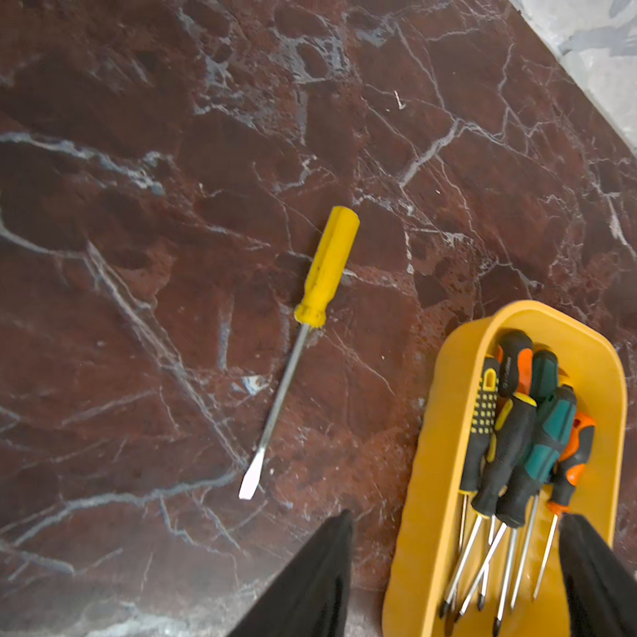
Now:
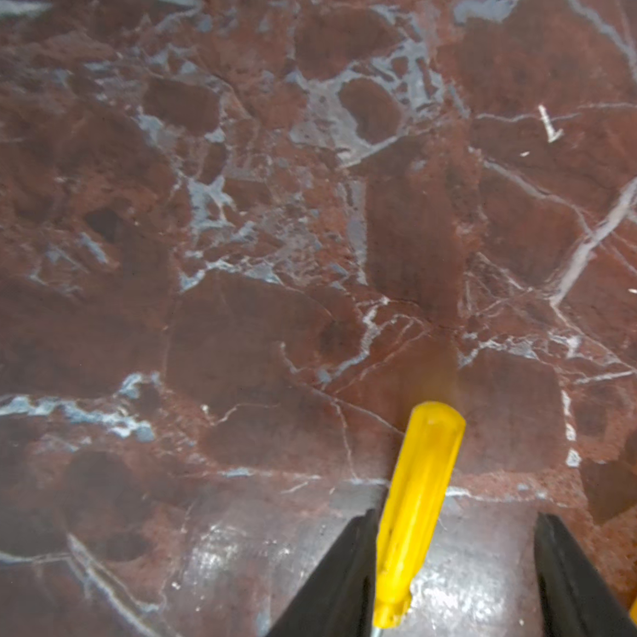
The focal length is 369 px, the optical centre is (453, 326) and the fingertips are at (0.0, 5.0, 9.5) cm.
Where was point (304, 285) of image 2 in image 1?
[269, 134]
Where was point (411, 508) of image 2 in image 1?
[332, 253]
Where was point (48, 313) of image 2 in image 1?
[98, 96]
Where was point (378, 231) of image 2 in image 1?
[313, 121]
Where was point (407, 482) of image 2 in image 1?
[330, 238]
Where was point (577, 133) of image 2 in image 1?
[411, 109]
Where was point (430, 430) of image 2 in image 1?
[343, 216]
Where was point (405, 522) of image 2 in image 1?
[328, 259]
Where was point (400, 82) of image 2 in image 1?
[328, 54]
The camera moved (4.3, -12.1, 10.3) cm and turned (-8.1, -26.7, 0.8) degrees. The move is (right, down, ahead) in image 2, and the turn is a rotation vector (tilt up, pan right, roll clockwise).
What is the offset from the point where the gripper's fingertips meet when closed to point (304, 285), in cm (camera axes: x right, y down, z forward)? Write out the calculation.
In image 1: (269, 134)
Lens distortion: small, but non-square pixels can throw off triangulation
Depth: about 11.8 cm
Right of the camera = (x - centre x) * depth / focal length = (304 - 453) * 11.8 / 369 = -4.8 cm
Down from the camera = (y - centre y) * depth / focal length = (285 - 326) * 11.8 / 369 = -1.3 cm
From the fingertips = (right, down, depth) - fingertips = (-4.8, -1.3, 11.8) - (0.0, 5.0, 9.5) = (-4.8, -6.3, 2.3) cm
Between the fingers? no
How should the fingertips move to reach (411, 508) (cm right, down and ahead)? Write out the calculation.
In image 1: (332, 253)
Lens distortion: small
Without the rotation = (332, 253) rotated by (8.1, 26.7, -0.8) degrees = (506, 201)
Shift in y = 201 - 508 = -307 px
Pixels from centre = 201 - 326 = -125 px
Depth = (focal length * move down - pixels from centre * move ahead) / shift = (369 * (-12.1) - (-125) * 10.3) / (-307) = (-4464.9 - (-1287.5)) / (-307) = -3177.4 / (-307) = 10.3 cm
Right of the camera: about -1.2 cm
Down from the camera: about 4.8 cm
From the fingertips = (right, down, depth) - fingertips = (-1.2, 4.8, 10.3) - (0.0, 5.0, 9.5) = (-1.2, -0.2, 0.8) cm
Between the fingers? maybe
